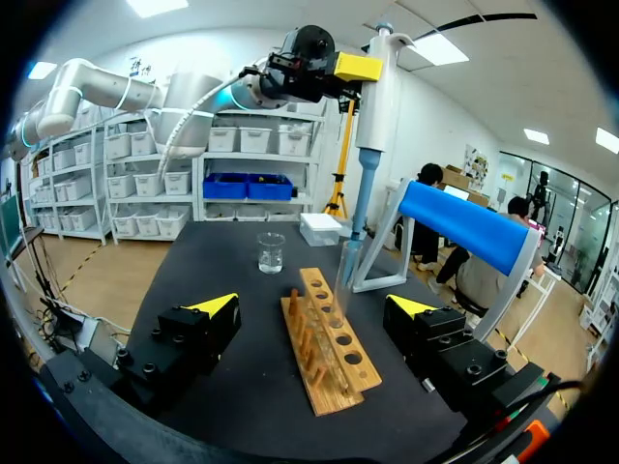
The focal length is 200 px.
**What distance is the surface at (364,70) from the camera at?**
133 millimeters

**depth from camera for the surface at (244,303)**
371 millimeters

**Is the surface at (463,307) at less than 470 millimeters from the camera?**
no

**So how far away from us is the surface at (303,224) in this picture?**
701 millimeters

